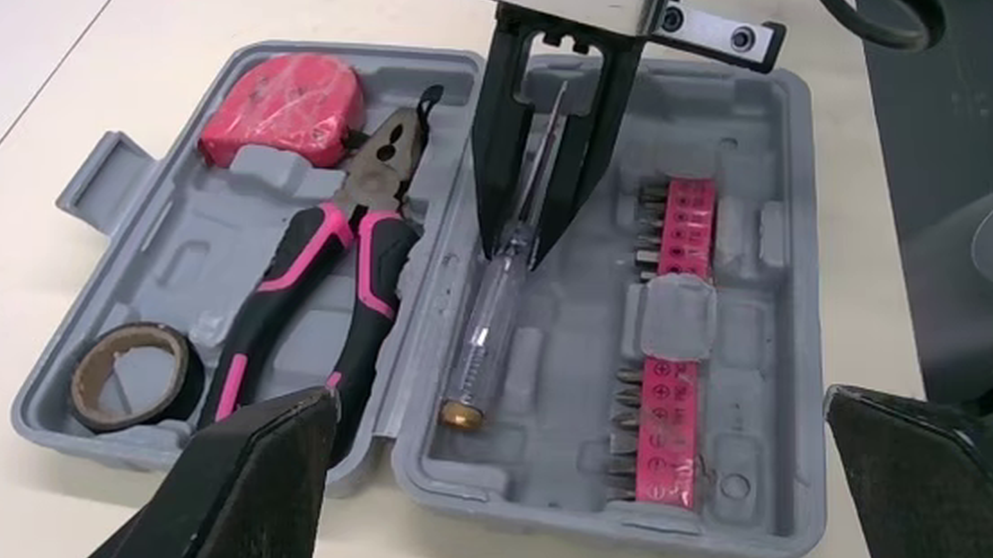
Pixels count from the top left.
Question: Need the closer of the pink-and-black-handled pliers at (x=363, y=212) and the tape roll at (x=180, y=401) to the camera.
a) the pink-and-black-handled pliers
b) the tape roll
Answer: b) the tape roll

